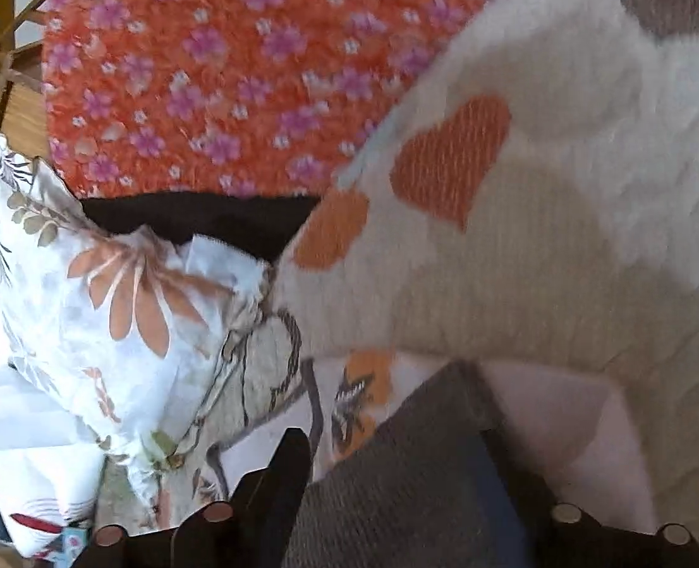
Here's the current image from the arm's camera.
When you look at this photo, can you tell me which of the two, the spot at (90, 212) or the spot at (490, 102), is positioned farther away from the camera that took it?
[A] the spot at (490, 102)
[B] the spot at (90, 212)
B
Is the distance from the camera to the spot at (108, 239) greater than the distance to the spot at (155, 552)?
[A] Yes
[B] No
A
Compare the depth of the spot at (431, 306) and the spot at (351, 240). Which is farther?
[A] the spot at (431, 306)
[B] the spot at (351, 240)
B
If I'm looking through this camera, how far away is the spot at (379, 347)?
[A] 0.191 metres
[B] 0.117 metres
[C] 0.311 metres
A
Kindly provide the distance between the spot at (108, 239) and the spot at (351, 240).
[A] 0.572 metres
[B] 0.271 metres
B
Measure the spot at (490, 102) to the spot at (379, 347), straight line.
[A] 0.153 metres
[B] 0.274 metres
A
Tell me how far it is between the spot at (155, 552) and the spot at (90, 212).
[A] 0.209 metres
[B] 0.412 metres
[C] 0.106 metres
B
